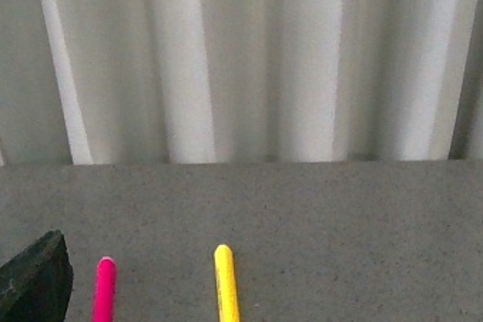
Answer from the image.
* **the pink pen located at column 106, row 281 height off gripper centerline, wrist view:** down by 0.286 meters
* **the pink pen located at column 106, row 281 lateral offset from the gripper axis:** left by 0.129 meters
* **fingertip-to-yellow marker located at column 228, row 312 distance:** 0.373 meters
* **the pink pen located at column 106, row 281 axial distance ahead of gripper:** 0.272 meters
